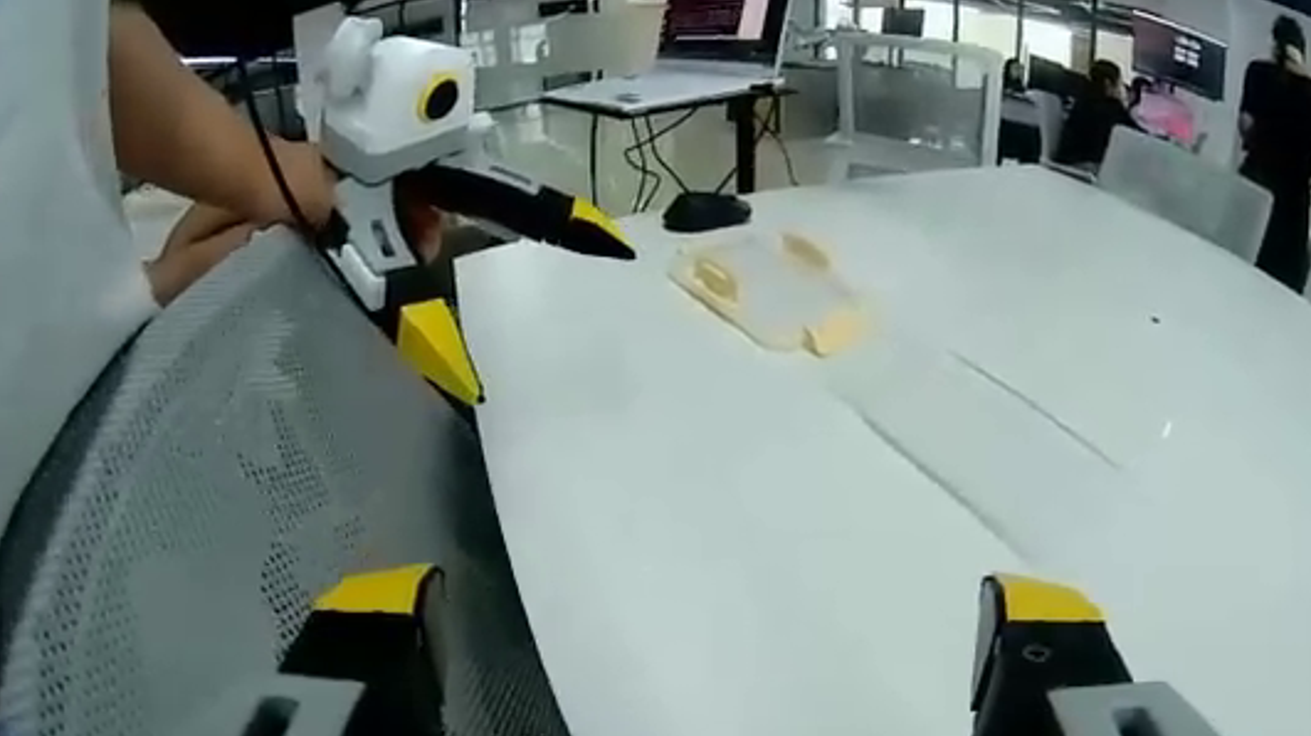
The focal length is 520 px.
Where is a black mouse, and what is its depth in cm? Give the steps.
Position in the image: (695, 211)
Edges: (665, 212), (749, 212)
Size in the image = 749 - 665 = 84 px
Real size: about 9.6 cm
Distance from the camera = focal length * real size / size in the image = 520 * 9.6 / 84 = 59.4 cm
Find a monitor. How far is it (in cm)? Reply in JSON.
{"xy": [729, 1], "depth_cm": 72.1}
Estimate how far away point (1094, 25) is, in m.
3.058
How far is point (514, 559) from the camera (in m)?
0.221
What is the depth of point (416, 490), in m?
0.227
